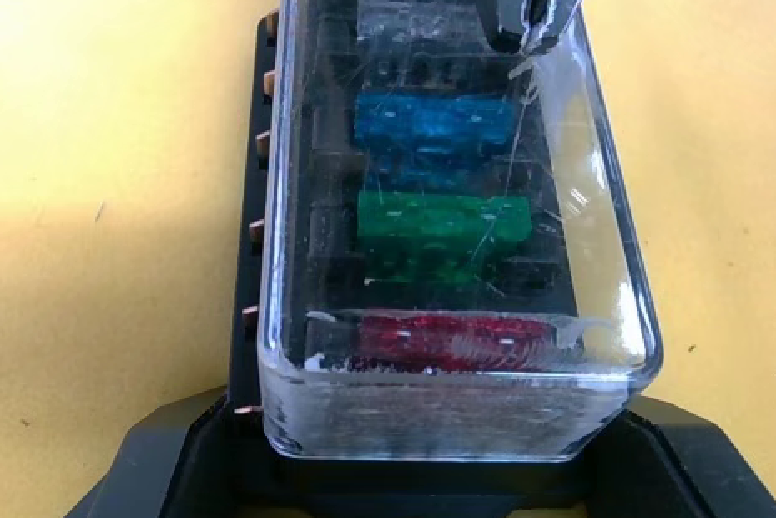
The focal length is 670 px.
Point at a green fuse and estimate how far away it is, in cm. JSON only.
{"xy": [416, 238], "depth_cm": 7.8}
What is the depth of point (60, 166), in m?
0.120
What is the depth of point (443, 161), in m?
0.086
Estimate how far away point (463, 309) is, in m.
0.073
